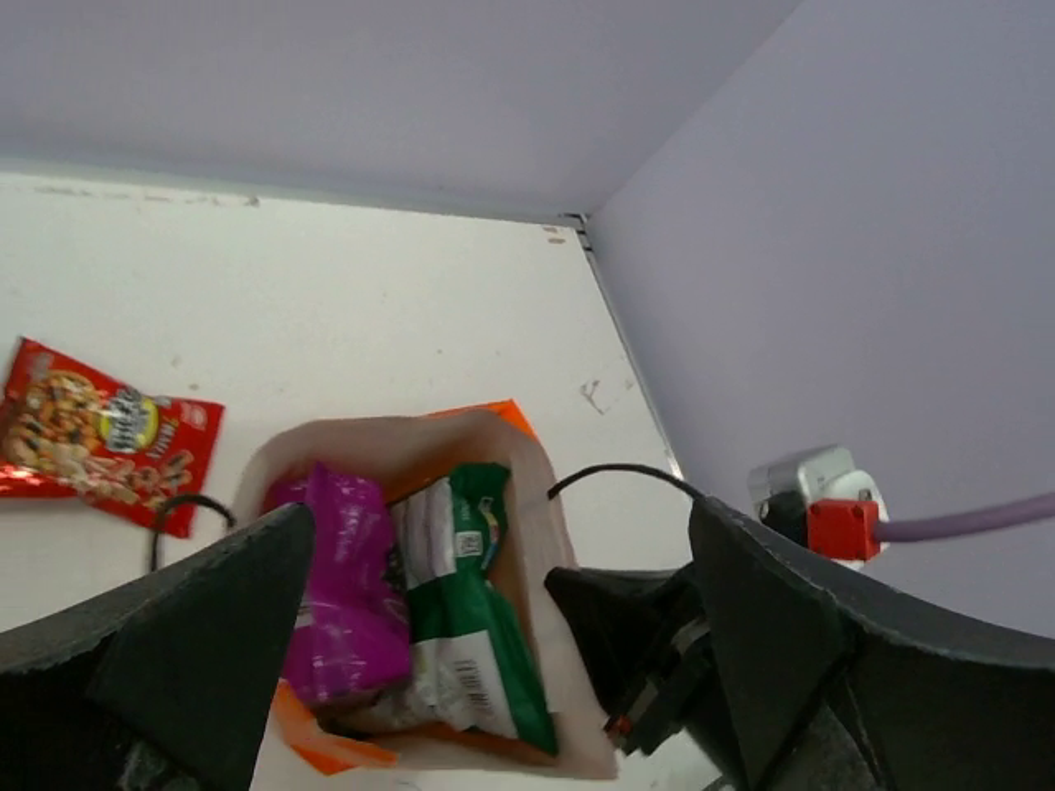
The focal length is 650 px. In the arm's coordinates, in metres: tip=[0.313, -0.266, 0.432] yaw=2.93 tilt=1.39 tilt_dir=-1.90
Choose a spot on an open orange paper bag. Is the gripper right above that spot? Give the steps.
Open orange paper bag: pixel (414, 450)
Spot straight below the gripper: (210, 681)
Error right in the picture ≈ 0.058 m
Error up in the picture ≈ 0.113 m
Picture right, in the arm's axes = (cos(yaw), sin(yaw)) = (cos(2.93), sin(2.93)) = (-0.978, 0.210)
Picture up, in the arm's axes = (-sin(yaw), cos(yaw)) = (-0.210, -0.978)
Move = error right * picture right + error up * picture up = 0.058 * (-0.978, 0.210) + 0.113 * (-0.210, -0.978) = (-0.080, -0.098) m
Goal = tip + move = (0.313, -0.266) + (-0.080, -0.098) = (0.233, -0.364) m
Length of the move = sqrt((-0.080)^2 + (-0.098)^2) = 0.127 m
Lined up (within 0.02 m)? 0.127 >= 0.02, so no
